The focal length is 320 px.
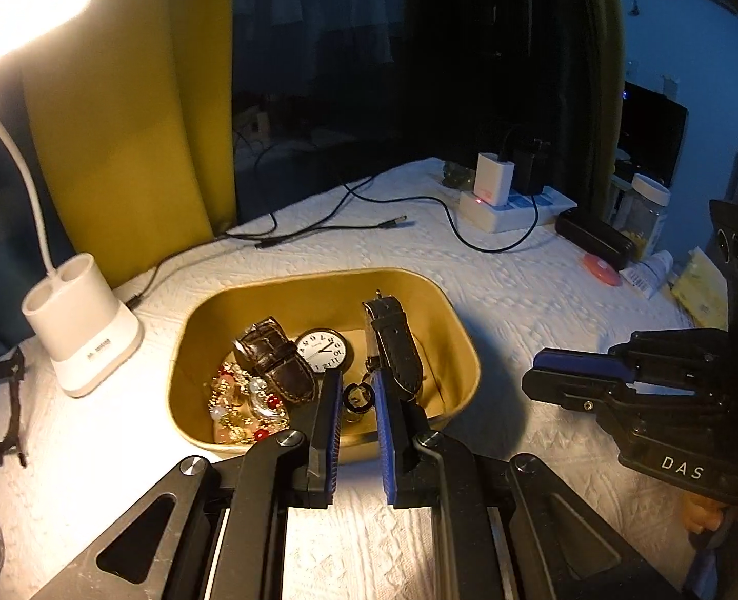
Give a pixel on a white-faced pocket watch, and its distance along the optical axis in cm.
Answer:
[321,349], 21.5 cm

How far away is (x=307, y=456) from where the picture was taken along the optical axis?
7.7 cm

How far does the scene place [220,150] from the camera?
29.4 centimetres

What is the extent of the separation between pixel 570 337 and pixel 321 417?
0.783ft

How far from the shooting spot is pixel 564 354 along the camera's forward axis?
0.144 m

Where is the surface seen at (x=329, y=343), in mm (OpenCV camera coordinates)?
(-27, 30, 219)

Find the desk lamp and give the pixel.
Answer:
(81,331)

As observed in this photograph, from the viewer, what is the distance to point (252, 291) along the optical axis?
0.201m

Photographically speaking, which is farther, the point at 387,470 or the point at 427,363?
the point at 427,363

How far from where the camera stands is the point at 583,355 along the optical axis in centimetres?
13.7

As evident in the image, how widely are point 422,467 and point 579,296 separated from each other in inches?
11.35

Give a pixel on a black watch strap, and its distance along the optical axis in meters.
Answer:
(394, 344), 0.148 meters

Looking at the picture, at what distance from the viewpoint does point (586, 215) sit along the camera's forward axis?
1.169ft

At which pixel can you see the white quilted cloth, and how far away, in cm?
[505, 286], 28.7 cm

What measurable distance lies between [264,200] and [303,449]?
370 millimetres

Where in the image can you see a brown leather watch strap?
[274,357]

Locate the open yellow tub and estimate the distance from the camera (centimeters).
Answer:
(456, 335), 17.7 centimeters

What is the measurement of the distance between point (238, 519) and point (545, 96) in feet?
3.290

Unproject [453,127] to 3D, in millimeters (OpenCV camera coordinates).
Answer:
(207, -416, 667)

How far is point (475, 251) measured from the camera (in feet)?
1.081

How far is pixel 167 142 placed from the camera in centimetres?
23.2

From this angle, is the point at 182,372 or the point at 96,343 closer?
the point at 182,372

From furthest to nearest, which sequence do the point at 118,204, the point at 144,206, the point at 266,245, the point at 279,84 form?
the point at 279,84, the point at 266,245, the point at 144,206, the point at 118,204
